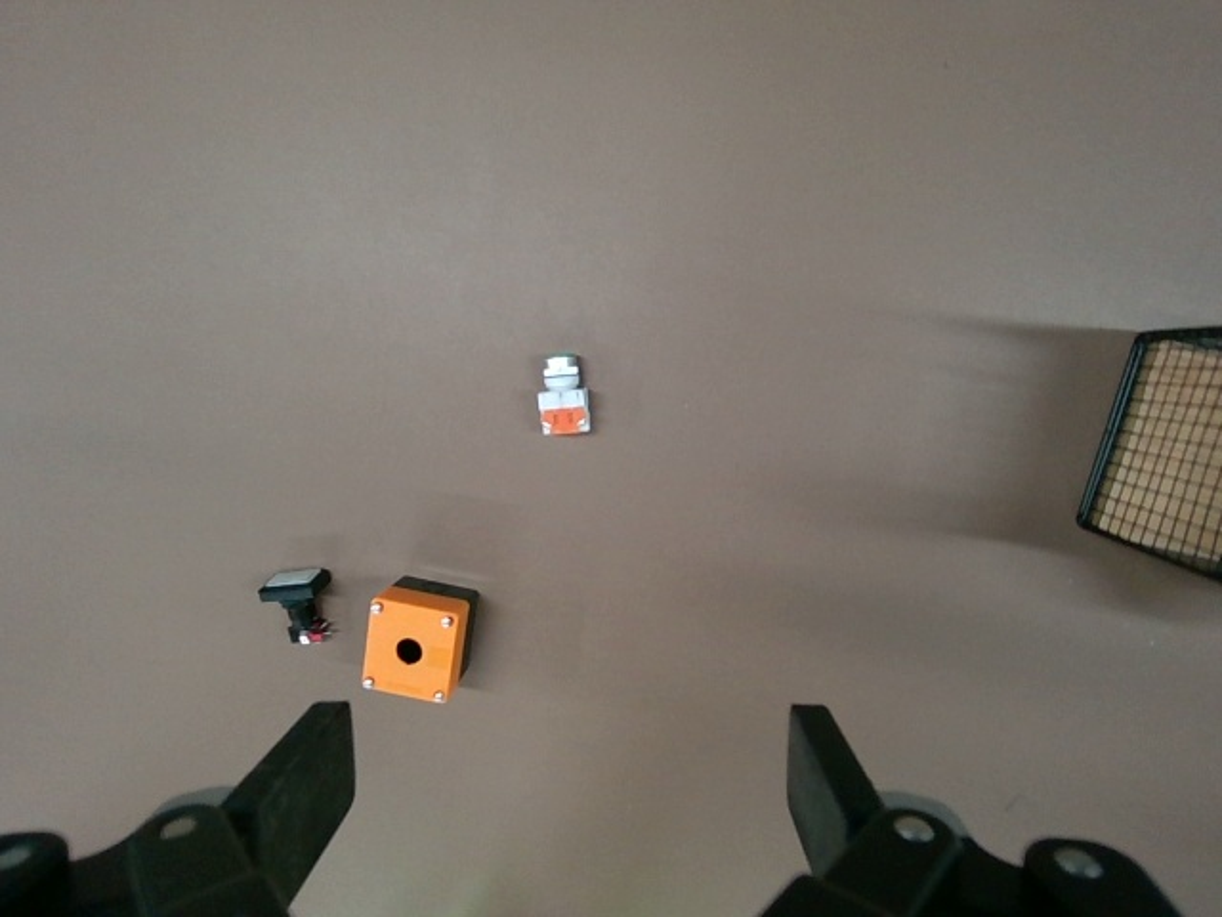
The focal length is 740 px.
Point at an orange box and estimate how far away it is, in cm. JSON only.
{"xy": [417, 640], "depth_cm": 58.7}
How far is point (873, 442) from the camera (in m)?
0.594
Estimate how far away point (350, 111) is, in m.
0.593
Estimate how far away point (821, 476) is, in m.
0.602
